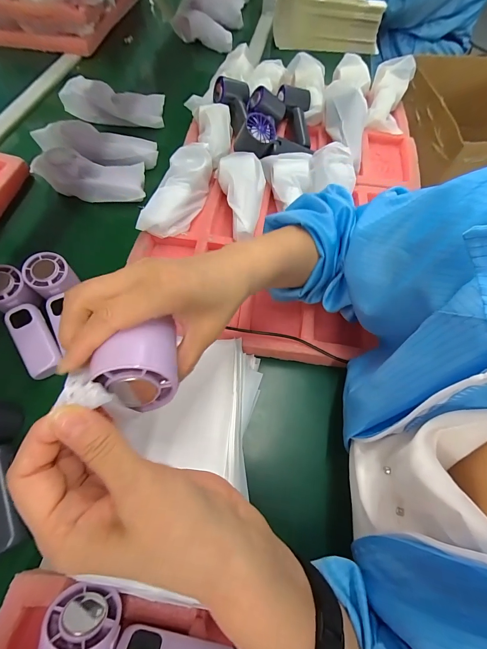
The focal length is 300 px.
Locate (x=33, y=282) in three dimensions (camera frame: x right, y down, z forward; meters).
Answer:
(-0.263, -0.053, 0.381)

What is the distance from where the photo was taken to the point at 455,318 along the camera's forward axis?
18.4 cm

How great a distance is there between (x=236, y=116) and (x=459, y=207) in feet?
1.520

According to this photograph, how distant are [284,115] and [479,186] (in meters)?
0.483

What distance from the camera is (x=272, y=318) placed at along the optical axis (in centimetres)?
41.4

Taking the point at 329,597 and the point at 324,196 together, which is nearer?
the point at 329,597

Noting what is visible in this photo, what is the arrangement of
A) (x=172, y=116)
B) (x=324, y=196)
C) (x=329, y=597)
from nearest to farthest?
1. (x=329, y=597)
2. (x=324, y=196)
3. (x=172, y=116)

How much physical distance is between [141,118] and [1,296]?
1.473 feet

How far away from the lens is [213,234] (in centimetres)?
45.7

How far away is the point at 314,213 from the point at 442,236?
14.0 centimetres

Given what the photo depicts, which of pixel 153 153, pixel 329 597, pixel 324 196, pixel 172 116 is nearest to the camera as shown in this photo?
pixel 329 597

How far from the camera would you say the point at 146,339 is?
7.51 inches

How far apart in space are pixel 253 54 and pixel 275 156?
85.8 cm

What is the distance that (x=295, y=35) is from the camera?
0.800 meters

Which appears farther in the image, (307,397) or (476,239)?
(307,397)

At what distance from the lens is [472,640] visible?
0.445 ft

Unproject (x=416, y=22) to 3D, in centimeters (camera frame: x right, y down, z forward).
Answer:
(56.9, -99.2, 100.0)

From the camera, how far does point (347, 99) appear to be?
0.533 metres

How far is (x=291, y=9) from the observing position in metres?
0.770

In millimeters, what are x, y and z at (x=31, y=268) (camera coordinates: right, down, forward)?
(-270, -72, 387)

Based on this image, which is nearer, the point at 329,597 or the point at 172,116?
the point at 329,597

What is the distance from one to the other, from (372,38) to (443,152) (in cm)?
35.8

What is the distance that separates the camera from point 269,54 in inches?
32.88
